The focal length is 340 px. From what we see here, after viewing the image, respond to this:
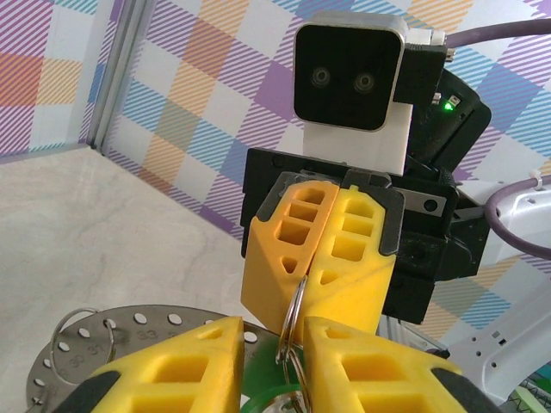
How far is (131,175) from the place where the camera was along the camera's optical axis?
0.72 m

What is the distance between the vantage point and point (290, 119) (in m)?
0.69

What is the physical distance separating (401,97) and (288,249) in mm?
81

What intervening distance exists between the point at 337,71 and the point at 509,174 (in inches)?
25.03

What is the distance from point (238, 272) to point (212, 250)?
0.215 ft

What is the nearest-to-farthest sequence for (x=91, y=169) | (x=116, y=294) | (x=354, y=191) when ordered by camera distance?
(x=354, y=191) → (x=116, y=294) → (x=91, y=169)

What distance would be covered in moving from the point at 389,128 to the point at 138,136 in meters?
0.74

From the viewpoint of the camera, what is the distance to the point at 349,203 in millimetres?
131

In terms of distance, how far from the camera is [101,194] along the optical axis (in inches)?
24.05

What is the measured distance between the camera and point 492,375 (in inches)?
15.11

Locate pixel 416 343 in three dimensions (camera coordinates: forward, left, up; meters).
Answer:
(0.704, -0.306, -0.286)

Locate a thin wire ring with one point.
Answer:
(295, 305)

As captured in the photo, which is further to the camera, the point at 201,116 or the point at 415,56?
the point at 201,116

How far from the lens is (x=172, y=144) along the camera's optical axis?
770mm

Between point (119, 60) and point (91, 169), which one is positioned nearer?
point (91, 169)

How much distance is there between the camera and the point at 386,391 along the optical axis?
58 mm

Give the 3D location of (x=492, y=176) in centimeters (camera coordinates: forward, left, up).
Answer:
(62.8, -41.5, 5.8)

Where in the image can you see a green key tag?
(269, 385)

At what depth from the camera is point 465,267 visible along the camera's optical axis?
24.6 centimetres
